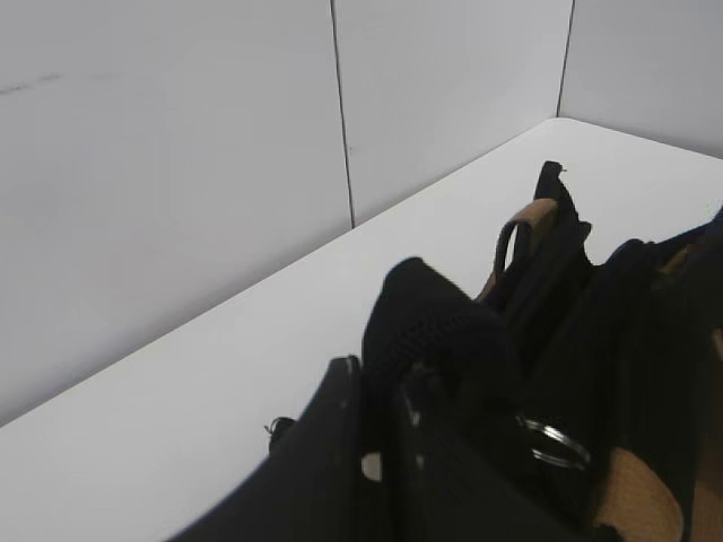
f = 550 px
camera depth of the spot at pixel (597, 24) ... 69.1 cm.
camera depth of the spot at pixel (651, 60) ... 66.5 cm.
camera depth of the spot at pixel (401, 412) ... 9.3 cm.
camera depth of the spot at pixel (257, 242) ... 52.7 cm.
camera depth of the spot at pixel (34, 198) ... 38.3 cm.
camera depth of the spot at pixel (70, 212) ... 40.3 cm.
